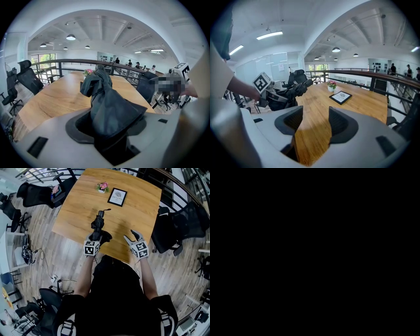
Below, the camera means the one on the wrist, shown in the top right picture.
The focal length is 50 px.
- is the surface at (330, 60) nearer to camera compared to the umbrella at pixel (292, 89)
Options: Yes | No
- No
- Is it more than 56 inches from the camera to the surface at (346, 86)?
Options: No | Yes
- No
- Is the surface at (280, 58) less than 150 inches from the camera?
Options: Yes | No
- Yes
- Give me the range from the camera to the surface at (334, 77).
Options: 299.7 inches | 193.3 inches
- 299.7 inches
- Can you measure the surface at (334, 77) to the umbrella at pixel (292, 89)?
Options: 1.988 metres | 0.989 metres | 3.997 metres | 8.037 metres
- 8.037 metres
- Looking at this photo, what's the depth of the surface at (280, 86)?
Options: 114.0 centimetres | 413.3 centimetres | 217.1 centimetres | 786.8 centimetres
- 217.1 centimetres
